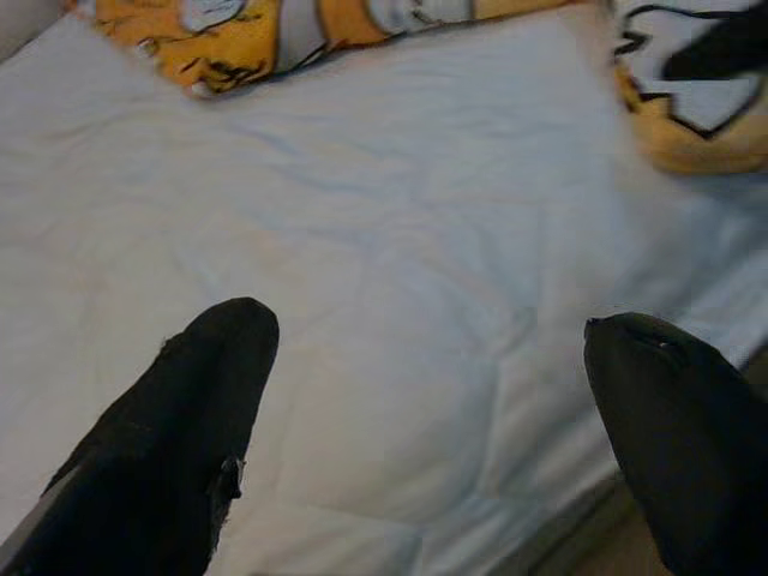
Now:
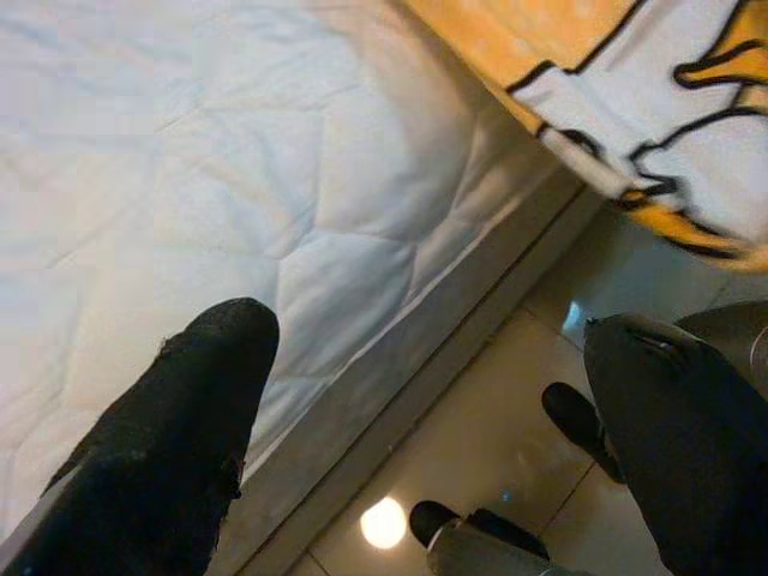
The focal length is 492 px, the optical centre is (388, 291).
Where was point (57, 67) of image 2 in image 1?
[287, 168]
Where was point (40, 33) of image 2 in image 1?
[276, 141]
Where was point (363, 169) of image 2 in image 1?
[592, 266]
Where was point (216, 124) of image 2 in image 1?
[434, 217]
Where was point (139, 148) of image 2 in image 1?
[358, 239]
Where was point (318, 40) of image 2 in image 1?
[539, 135]
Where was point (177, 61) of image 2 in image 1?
[394, 159]
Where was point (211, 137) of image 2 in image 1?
[429, 230]
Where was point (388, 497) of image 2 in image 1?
out of view
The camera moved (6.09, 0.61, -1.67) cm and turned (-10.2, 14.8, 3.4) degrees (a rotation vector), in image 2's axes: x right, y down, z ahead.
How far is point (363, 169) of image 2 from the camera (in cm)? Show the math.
Same point in image 1: (592, 266)
Lens distortion: small
With the camera's turn undone = (592, 266) rotated by (10.2, -14.8, -3.4) degrees = (454, 173)
Disparity in x = 454 − 363 = 91 px
Pixels from centre = 454 − 388 = 66 px
Depth = (focal length × move right − pixels from centre × move ahead) / disparity = (492 × 6.09 − 66 × (-1.67)) / 91 = (2996.28 − (-110.22)) / 91 = 3106.5 / 91 = 34.1 cm
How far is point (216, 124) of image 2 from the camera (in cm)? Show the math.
Same point in image 1: (434, 217)
Lens distortion: small
With the camera's turn undone = (434, 217) rotated by (10.2, -14.8, -3.4) degrees = (297, 123)
Disparity in x = 297 − 216 = 81 px
Pixels from centre = 297 − 388 = -91 px
Depth = (focal length × move right − pixels from centre × move ahead) / disparity = (492 × 6.09 − (-91) × (-1.67)) / 81 = (2996.28 − 151.97) / 81 = 2844.31 / 81 = 35.1 cm
